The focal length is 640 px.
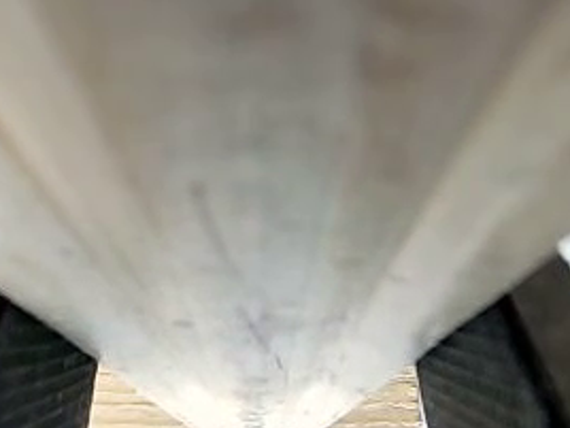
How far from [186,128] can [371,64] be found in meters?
0.01

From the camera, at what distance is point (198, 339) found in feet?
0.24

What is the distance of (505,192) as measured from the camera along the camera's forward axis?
58 mm

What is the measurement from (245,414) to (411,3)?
0.227 ft

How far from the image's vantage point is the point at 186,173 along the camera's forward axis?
53 millimetres

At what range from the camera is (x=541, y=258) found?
0.07 meters

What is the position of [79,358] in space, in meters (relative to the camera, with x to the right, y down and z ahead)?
(-0.025, 0.018, 0.080)

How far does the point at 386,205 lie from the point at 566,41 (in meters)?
0.02

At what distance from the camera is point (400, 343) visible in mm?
77

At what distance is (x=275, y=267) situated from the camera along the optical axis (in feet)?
0.21

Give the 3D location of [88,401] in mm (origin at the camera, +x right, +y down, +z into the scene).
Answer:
(-25, 24, 83)

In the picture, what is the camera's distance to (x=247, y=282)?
65 millimetres

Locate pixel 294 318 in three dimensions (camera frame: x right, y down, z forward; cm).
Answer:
(0.1, 1.1, 7.0)

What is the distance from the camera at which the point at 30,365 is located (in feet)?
0.22

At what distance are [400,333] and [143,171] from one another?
3.7 centimetres

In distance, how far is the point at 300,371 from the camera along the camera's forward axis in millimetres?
81
